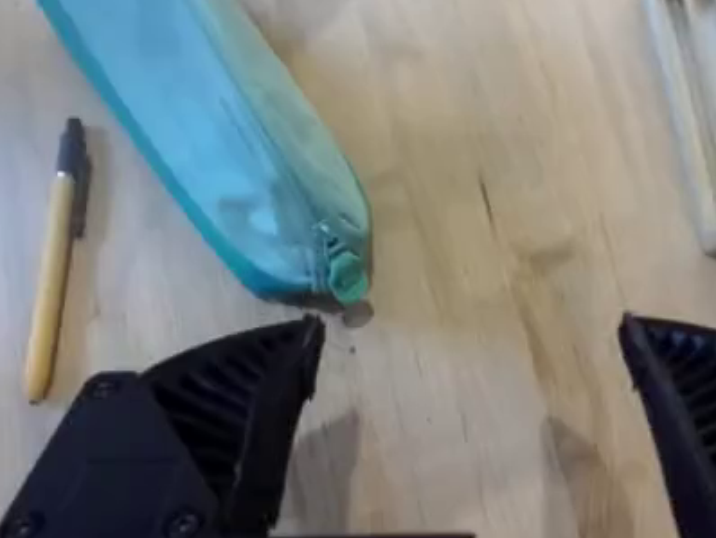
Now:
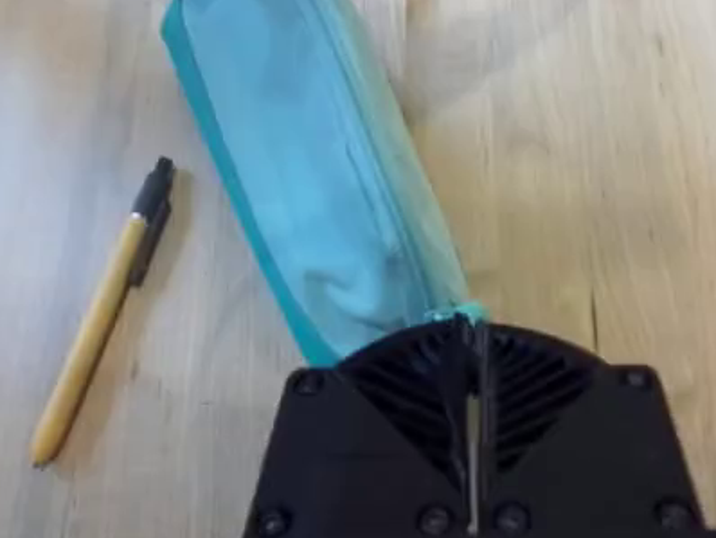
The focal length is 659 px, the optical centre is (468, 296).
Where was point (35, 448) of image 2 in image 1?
[26, 392]
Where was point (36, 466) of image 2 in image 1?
[33, 404]
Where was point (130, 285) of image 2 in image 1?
[73, 237]
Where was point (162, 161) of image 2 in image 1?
[71, 121]
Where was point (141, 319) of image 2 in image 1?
[90, 265]
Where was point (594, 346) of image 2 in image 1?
[490, 220]
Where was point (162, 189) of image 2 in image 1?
[78, 147]
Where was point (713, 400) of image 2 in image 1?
[589, 243]
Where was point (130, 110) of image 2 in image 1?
[24, 78]
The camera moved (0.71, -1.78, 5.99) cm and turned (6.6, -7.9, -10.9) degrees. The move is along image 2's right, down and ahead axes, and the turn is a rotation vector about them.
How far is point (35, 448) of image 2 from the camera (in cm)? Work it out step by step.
Same point in image 1: (26, 392)
Lens distortion: small
Without the rotation = (26, 392) rotated by (-6.6, 7.9, 10.9) degrees = (125, 387)
Shift in x = 125 - 35 = 90 px
Pixels from centre = 125 - 468 = -343 px
Depth = (focal length · move right - pixels from centre · move ahead) / shift = (659 · 0.71 - (-343) · 5.99) / 90 = (467.89 - (-2054.57)) / 90 = 2522.46 / 90 = 28.0 cm
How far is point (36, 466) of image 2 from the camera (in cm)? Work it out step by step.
Same point in image 1: (33, 404)
Lens distortion: small
Without the rotation = (33, 404) rotated by (-6.6, 7.9, 10.9) degrees = (128, 400)
Shift in x = 128 - 36 = 92 px
Pixels from centre = 128 - 468 = -340 px
Depth = (focal length · move right - pixels from centre · move ahead) / shift = (659 · 0.71 - (-340) · 5.99) / 92 = (467.89 - (-2036.6)) / 92 = 2504.49 / 92 = 27.2 cm
